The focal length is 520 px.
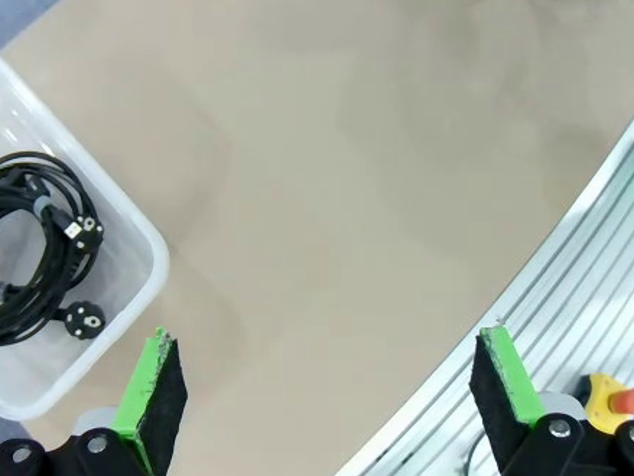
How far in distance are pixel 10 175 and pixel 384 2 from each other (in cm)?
46.5

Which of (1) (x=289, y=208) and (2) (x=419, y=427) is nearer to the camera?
(1) (x=289, y=208)

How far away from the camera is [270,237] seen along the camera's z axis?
524 mm

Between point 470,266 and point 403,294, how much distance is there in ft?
0.268

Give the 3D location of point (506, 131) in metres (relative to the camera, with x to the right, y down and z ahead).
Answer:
(0.221, -0.123, 0.578)

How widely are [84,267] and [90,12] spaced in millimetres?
299

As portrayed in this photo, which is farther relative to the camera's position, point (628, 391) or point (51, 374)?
point (628, 391)

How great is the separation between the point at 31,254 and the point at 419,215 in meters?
0.409

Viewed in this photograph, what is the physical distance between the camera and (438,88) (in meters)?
0.573

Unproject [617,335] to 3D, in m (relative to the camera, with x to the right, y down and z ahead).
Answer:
(0.469, 0.159, 0.721)

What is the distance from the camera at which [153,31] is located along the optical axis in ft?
1.773

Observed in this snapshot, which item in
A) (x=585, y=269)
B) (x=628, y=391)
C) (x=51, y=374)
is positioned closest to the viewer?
(x=51, y=374)

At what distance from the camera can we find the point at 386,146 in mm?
555

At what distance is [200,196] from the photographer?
0.521m

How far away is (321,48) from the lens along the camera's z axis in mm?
562

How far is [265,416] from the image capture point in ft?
1.631

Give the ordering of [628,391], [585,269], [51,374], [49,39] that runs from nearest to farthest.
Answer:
[51,374] → [49,39] → [628,391] → [585,269]

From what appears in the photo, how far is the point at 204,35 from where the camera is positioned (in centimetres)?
54.7

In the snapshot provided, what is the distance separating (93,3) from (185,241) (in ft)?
1.014

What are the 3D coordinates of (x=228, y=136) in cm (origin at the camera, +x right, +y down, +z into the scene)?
(-9.2, -10.5, 53.4)

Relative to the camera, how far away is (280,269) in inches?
20.50

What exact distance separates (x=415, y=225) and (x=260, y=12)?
298 millimetres

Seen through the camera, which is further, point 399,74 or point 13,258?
point 399,74
